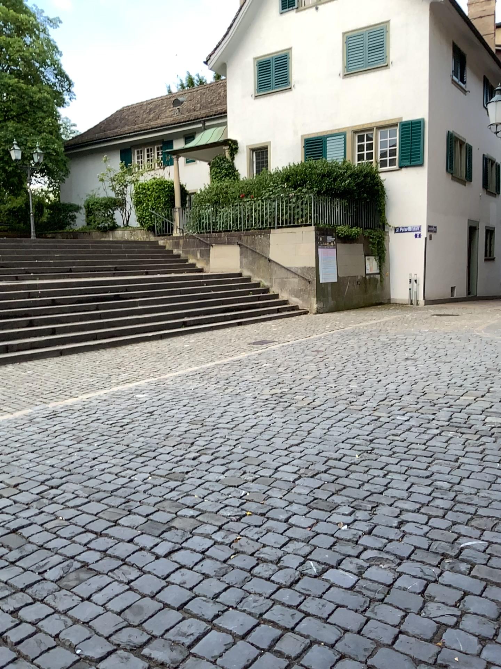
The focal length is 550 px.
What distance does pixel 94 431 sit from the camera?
194 inches

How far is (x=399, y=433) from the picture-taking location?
4.39 metres

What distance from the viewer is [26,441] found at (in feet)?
15.5

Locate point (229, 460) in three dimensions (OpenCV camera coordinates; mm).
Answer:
(-159, 922, 4016)

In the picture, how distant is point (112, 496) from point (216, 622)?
4.83ft

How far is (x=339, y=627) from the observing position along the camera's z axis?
2162 millimetres

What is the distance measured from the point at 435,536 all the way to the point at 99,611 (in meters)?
1.65

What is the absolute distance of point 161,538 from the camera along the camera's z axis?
293cm

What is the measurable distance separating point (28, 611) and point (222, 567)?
0.85m

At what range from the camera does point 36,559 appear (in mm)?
2805

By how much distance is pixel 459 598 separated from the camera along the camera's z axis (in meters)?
2.31

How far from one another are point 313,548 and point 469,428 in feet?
7.28

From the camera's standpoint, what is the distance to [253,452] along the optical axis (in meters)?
4.15

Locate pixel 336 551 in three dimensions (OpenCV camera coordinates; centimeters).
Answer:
(42, 107, 270)

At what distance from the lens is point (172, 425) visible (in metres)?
4.95

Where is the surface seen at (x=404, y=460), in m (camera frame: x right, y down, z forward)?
(1.06, 0.88, 3.84)
